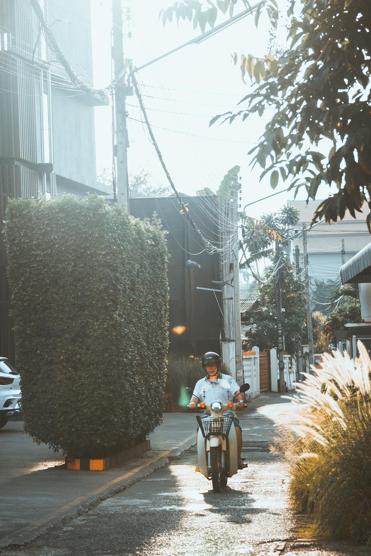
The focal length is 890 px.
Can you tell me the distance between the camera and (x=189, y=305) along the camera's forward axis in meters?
35.4

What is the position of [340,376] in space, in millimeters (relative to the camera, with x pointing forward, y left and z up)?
(8773, -1512, -966)

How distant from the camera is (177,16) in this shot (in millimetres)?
6680

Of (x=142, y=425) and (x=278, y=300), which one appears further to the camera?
(x=278, y=300)

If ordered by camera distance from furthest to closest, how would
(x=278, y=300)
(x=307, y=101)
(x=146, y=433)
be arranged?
(x=278, y=300), (x=146, y=433), (x=307, y=101)

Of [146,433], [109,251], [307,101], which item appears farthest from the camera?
[146,433]

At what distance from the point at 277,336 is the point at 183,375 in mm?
21836

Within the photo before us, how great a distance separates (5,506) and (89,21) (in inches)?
1018

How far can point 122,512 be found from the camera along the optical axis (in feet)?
30.7

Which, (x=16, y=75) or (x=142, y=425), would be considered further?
(x=16, y=75)

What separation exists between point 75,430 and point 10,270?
2.52 metres

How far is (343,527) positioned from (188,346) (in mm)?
28314

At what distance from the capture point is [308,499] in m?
8.92

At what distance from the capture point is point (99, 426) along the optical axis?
42.0 feet

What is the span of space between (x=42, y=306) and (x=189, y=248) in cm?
2252

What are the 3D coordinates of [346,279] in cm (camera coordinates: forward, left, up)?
(1802, -325, -4)

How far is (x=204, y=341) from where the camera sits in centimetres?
3548

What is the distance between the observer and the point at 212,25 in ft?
22.1

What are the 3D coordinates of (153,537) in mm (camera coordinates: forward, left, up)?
(7871, 283, -2259)

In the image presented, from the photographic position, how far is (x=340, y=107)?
19.8 ft

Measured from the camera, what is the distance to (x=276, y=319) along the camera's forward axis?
49.8 m

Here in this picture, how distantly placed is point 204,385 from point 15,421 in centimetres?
1333
